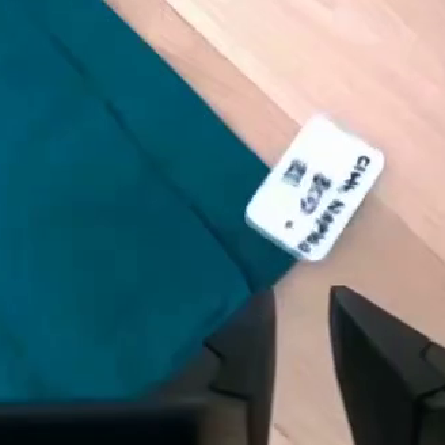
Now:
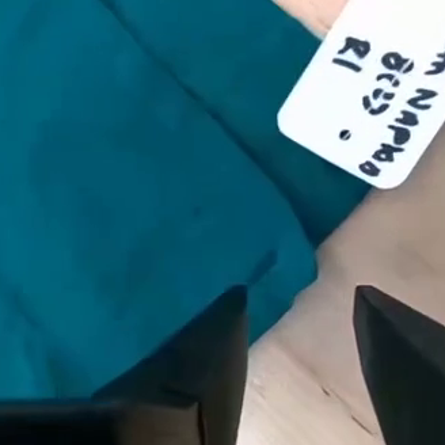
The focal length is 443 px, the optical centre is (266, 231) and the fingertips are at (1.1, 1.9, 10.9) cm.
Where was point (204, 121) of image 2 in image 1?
[181, 208]
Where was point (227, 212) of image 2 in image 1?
[192, 272]
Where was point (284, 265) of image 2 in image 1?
[230, 313]
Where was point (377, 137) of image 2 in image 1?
[309, 227]
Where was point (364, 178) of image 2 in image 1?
[300, 253]
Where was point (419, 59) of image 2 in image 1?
[335, 181]
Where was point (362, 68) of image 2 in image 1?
[301, 181]
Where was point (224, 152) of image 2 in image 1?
[194, 231]
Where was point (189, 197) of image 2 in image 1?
[164, 259]
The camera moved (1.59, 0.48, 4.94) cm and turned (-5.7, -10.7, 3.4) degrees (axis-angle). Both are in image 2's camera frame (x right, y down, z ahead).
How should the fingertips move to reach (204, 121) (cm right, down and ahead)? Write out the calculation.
Match in image 1: (181, 208)
Lens distortion: small
Corrected for the turn = (181, 208) rotated by (5.7, 10.7, -3.4) degrees = (262, 167)
Parallax in x = 262 - 204 = 58 px
Pixels from centre = 262 - 266 = -4 px
Depth = (focal length × move right - pixels from centre × move ahead) / parallax = (443 × 1.59 - (-4) × 4.94) / 58 = (704.37 - (-19.76)) / 58 = 724.13 / 58 = 12.5 cm
Right of the camera = (x - centre x) × depth / focal length = (204 - 266) × 12.5 / 443 = -1.7 cm
Down from the camera = (y - centre y) × depth / focal length = (121 - 231) × 12.5 / 443 = -3.1 cm
From the fingertips = (right, down, depth) - fingertips = (-1.7, -3.1, 12.5) - (1.1, 1.9, 10.9) = (-2.8, -5.0, 1.6) cm
Between the fingers? no
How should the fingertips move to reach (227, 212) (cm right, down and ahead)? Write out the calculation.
Match in image 1: (192, 272)
Lens distortion: small
Corrected for the turn = (192, 272) rotated by (5.7, 10.7, -3.4) degrees = (277, 229)
Parallax in x = 277 - 227 = 50 px
Pixels from centre = 277 - 266 = 11 px
Depth = (focal length × move right - pixels from centre × move ahead) / parallax = (443 × 1.59 - 11 × 4.94) / 50 = (704.37 - 54.34) / 50 = 650.03 / 50 = 13.0 cm
Right of the camera = (x - centre x) × depth / focal length = (227 - 266) × 13.0 / 443 = -1.1 cm
Down from the camera = (y - centre y) × depth / focal length = (212 - 231) × 13.0 / 443 = -0.6 cm
From the fingertips = (right, down, depth) - fingertips = (-1.1, -0.6, 13.0) - (1.1, 1.9, 10.9) = (-2.2, -2.5, 2.1) cm
Between the fingers? no
